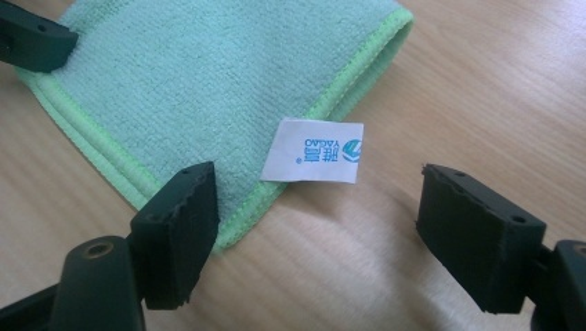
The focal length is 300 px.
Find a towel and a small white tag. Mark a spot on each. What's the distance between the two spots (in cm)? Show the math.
Towel: at (185, 75), depth ≈ 11.1 cm
Small white tag: at (314, 153), depth ≈ 9.2 cm
Offset across the image ≈ 5.5 cm
Depth offset = 11.1 - 9.2 = 1.9 cm
Distance = √(offset across the image² + depth offset²) = √(5.5² + 1.9²) = 5.8 cm
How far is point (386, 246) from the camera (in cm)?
10.3
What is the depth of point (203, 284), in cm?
9.8
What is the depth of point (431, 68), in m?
0.137
